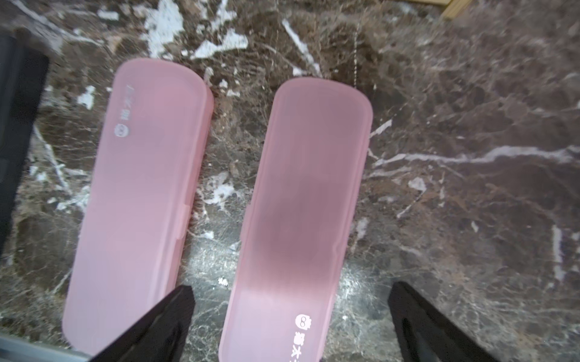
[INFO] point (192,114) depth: 15.2 centimetres
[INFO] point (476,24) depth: 16.1 centimetres
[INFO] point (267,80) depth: 16.9 centimetres
